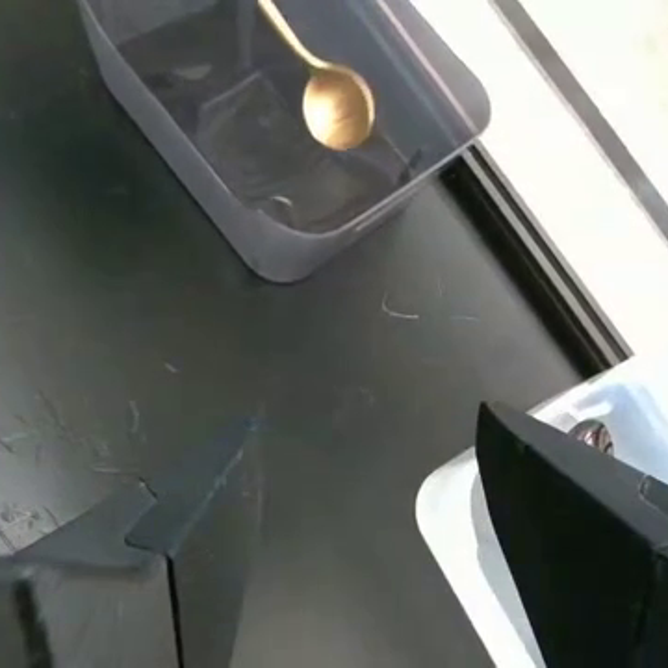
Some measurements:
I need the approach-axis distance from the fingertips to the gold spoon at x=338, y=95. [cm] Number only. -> 21.2
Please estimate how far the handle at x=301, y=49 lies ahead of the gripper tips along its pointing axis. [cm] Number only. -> 31.1
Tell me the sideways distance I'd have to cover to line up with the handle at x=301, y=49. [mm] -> left by 28
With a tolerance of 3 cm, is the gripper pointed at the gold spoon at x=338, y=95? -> no
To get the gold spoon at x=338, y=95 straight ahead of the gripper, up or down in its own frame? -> up
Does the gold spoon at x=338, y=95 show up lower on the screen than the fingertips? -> no
